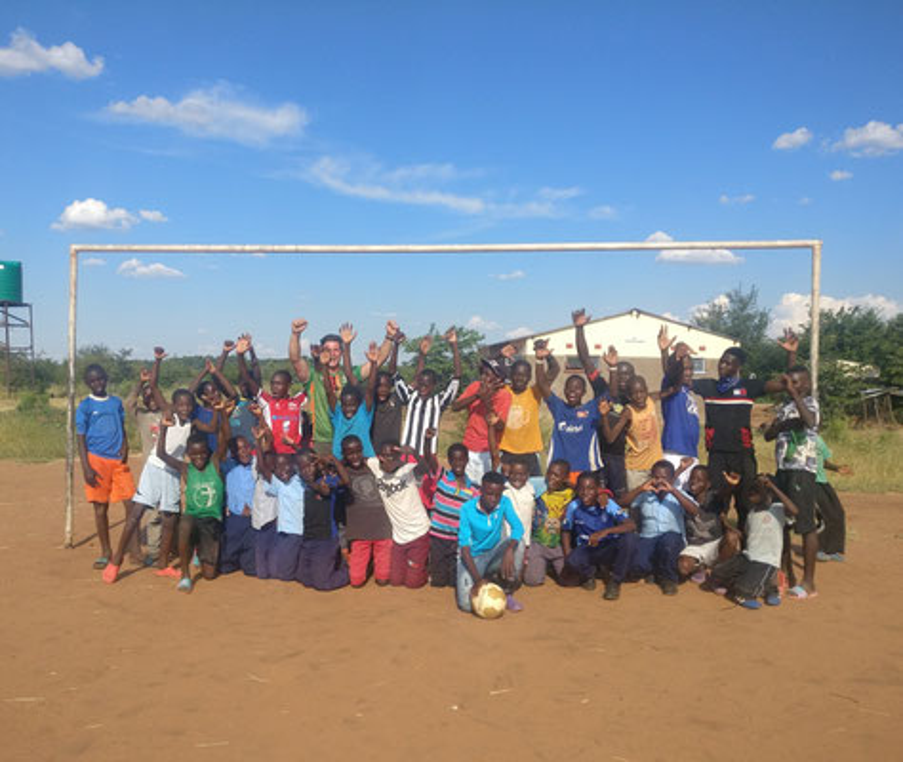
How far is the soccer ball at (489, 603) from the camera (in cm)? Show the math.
Endpoints: (489, 582), (489, 619)
Physical size ≈ 26.7 cm
Size in the image = 619 - 582 = 37 px
Focal length ≈ 680 px
Depth = focal length · physical size / size in the image = 680 · 26.7 / 37 = 490.7 cm
